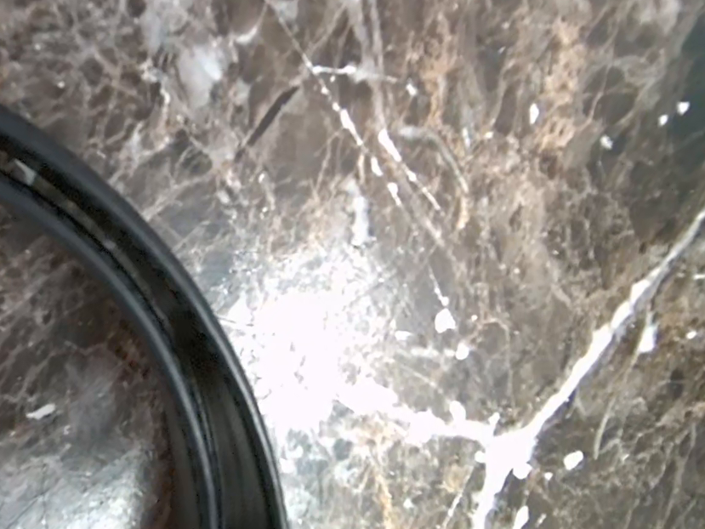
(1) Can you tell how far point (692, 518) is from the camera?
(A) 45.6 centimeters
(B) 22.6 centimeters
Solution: B
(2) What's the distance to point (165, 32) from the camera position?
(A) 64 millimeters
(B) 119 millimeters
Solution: B
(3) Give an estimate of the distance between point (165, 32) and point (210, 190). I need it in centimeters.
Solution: 3.2 centimeters
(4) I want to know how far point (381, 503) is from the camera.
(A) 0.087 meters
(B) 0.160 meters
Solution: B
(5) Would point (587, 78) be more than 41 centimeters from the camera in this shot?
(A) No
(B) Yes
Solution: A
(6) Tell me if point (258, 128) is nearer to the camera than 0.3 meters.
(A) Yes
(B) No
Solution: A
